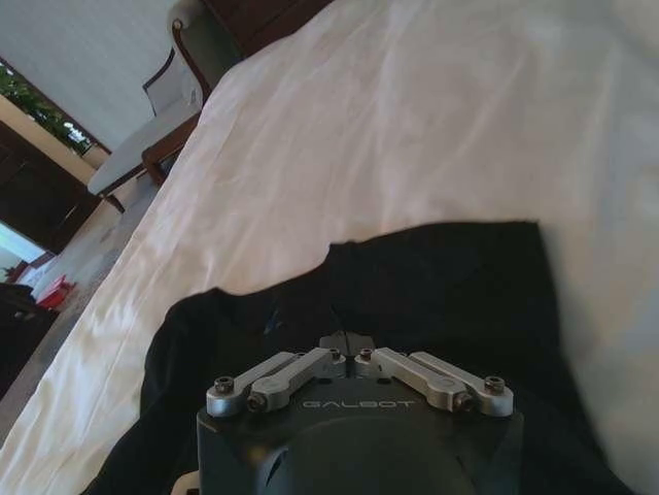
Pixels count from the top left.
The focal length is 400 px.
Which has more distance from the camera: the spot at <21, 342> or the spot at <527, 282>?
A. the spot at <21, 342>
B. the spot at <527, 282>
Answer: A.
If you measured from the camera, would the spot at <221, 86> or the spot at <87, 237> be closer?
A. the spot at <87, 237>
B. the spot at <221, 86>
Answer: B.
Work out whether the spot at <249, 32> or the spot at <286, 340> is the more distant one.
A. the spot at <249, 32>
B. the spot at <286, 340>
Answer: A.
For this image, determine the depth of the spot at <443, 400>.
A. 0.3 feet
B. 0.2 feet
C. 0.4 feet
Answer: C.
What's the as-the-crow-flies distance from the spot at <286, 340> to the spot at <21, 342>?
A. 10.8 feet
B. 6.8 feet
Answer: A.
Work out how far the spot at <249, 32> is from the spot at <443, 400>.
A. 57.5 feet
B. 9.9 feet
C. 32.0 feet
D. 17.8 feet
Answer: B.
